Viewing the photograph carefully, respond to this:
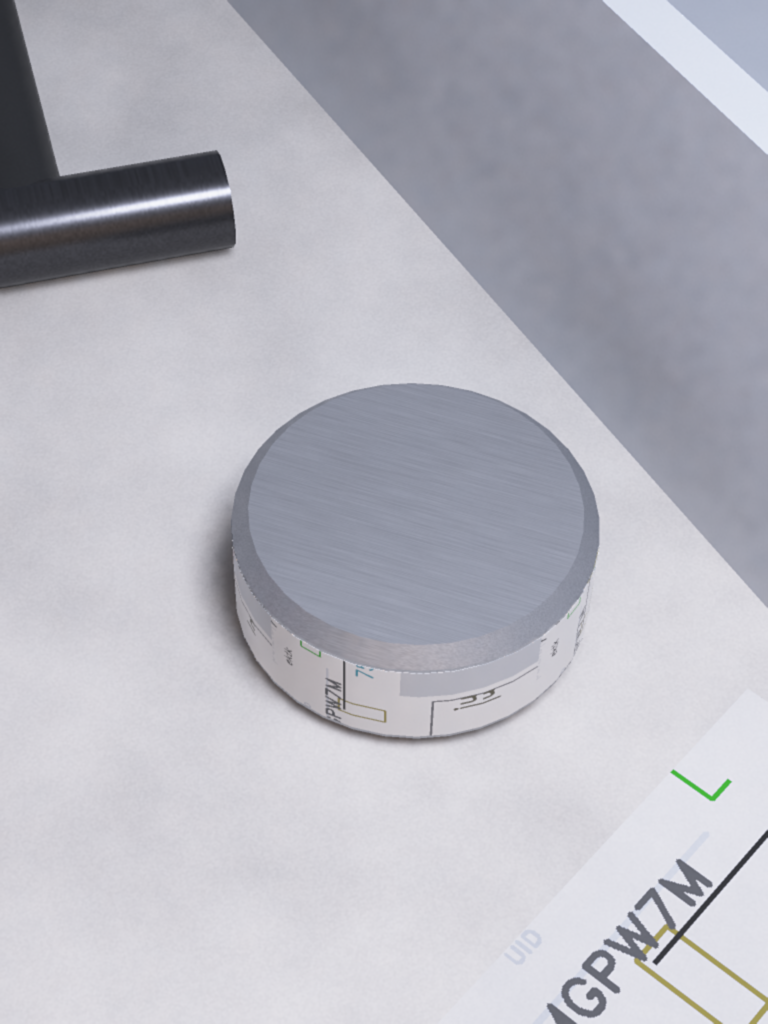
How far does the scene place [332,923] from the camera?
442mm

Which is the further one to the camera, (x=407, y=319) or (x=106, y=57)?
(x=106, y=57)

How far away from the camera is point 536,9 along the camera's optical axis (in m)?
0.478

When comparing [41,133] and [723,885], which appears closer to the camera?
[723,885]

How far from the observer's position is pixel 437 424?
0.486m

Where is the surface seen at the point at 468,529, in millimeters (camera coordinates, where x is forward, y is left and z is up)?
(466, -19, -4)

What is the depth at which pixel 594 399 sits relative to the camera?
1.747 ft

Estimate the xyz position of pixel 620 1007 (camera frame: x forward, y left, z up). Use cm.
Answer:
(43.0, -5.0, -10.4)

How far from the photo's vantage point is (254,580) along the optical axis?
0.459m

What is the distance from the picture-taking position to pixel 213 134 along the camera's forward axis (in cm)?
60.3

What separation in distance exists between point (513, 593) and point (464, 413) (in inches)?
2.13

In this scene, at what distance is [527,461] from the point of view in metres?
0.479

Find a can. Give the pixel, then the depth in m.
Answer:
[414, 559], 0.460 m

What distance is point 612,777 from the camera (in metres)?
0.466

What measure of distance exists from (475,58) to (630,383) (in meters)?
0.090

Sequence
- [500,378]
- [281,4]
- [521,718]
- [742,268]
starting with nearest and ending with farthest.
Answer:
[742,268] < [521,718] < [500,378] < [281,4]

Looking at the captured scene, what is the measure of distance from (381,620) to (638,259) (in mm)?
109

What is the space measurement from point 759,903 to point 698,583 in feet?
0.287
